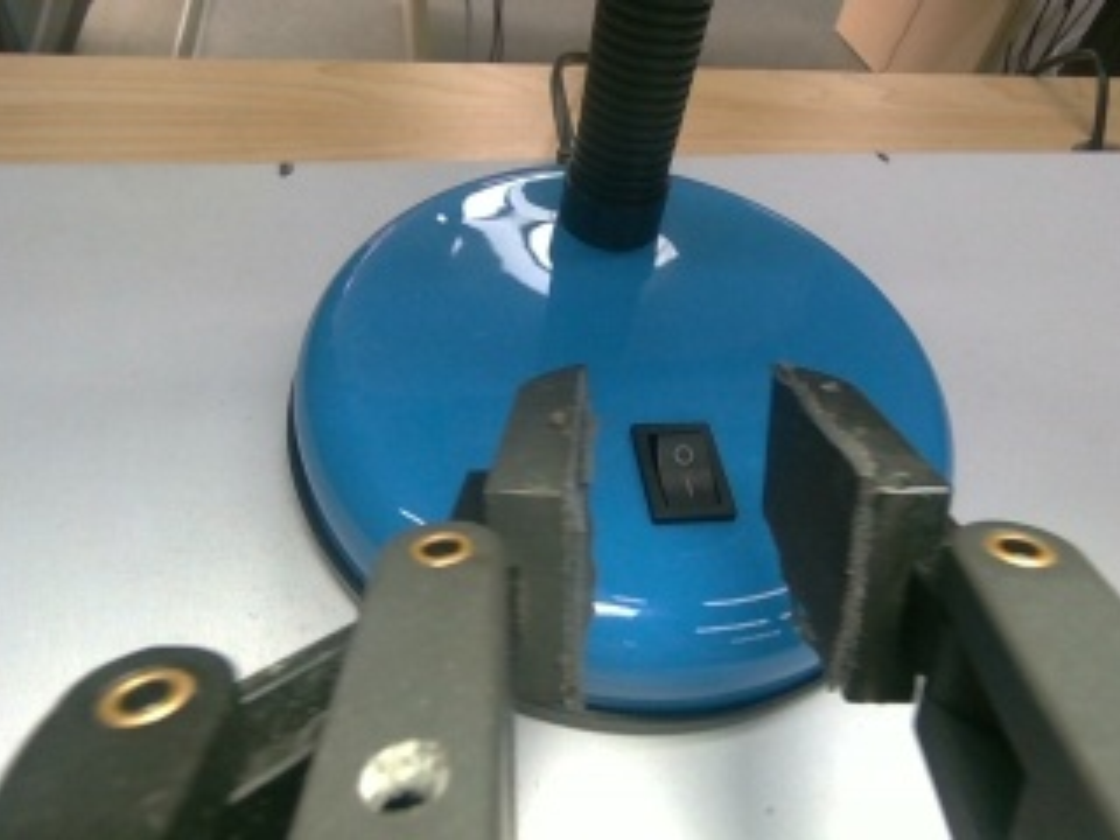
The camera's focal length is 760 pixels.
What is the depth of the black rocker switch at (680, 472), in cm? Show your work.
Physical span ~ 1.4 cm
Endpoints: (642, 480), (717, 465)
Apparent span = sqrt((717 - 642)**2 + (480 - 465)**2) = 76 px
Depth = focal length * physical span / apparent span = 760 * 1.4 / 76 = 14.0 cm
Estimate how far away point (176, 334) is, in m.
0.174
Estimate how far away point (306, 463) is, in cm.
14.1
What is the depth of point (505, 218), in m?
0.177
